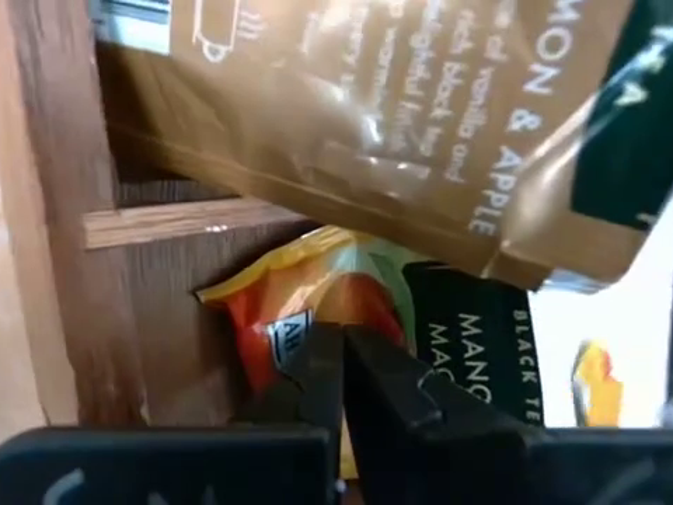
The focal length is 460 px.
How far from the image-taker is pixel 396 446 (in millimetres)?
67

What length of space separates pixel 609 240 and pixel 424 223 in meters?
0.028

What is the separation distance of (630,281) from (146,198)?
293 millimetres

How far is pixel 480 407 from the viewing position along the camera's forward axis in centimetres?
6.5

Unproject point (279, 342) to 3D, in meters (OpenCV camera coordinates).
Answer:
(-0.014, 0.021, 0.106)

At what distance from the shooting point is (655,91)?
0.220ft

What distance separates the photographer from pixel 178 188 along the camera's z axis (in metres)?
0.100

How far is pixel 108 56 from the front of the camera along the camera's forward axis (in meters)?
0.079

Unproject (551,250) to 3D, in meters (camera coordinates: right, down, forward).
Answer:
(0.035, 0.000, 0.077)

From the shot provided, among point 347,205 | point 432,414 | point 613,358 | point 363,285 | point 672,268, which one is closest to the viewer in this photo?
point 432,414

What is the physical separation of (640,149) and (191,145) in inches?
2.92

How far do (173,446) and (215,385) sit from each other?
83mm

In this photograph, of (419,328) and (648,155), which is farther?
(419,328)

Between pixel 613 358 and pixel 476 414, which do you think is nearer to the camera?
pixel 476 414

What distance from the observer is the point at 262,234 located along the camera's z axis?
11.4 cm

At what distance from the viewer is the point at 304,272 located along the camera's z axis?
0.111 meters

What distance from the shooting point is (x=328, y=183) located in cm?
8.2

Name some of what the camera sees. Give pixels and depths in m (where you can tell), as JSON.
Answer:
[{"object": "orange-yellow tea packet", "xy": [293, 303], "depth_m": 0.109}, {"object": "beige packet", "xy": [407, 126]}]
